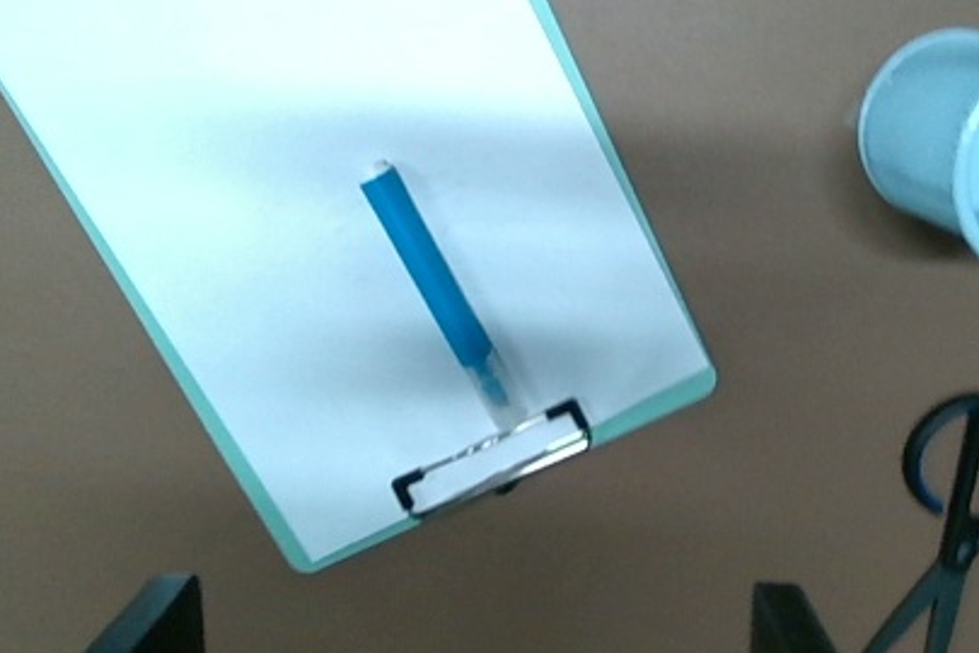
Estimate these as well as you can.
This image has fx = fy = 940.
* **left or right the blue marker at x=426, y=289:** left
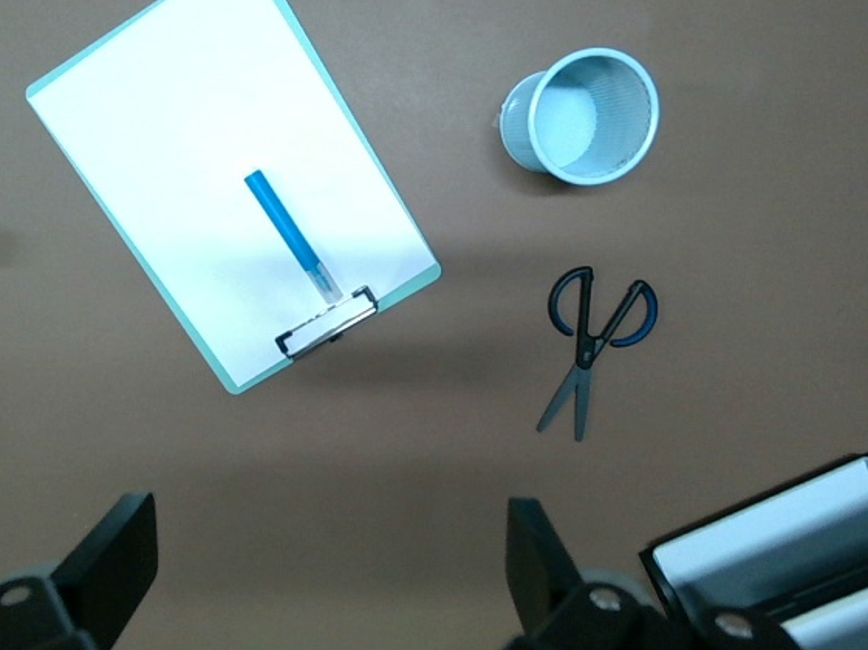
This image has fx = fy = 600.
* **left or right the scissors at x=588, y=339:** right
